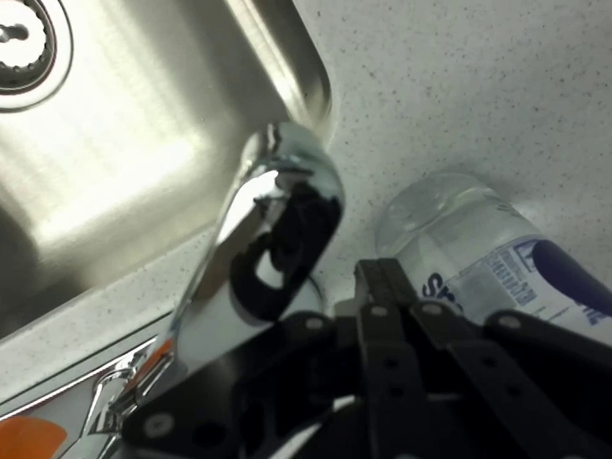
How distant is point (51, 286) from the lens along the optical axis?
0.41 meters

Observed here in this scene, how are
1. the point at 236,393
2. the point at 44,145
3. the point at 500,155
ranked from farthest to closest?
1. the point at 44,145
2. the point at 500,155
3. the point at 236,393

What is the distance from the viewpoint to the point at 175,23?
350 mm

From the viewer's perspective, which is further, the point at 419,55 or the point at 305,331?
the point at 419,55

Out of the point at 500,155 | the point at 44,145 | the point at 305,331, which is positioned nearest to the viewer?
the point at 305,331

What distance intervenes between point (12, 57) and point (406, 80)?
31.2 centimetres

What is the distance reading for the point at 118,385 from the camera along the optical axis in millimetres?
272

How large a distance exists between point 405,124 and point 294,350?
0.572 ft

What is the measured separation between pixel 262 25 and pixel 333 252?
180mm

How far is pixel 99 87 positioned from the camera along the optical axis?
0.37 metres

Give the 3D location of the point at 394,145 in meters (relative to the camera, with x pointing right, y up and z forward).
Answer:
(0.048, 0.046, 0.255)

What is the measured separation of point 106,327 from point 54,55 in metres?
0.22

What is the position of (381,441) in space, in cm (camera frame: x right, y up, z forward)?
(1.2, -3.3, 7.4)

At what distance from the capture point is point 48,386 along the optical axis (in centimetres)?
28.8

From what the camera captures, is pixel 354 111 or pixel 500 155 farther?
pixel 500 155

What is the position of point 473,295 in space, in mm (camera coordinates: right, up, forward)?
(66, -26, 187)

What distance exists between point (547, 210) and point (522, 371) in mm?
217

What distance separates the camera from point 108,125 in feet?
1.25

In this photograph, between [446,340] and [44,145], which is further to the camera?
[44,145]

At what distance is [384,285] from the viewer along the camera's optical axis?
14.6 cm

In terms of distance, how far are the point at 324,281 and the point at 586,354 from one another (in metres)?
0.19

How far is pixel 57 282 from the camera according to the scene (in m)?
0.41

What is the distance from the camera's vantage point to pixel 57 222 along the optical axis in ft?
1.33
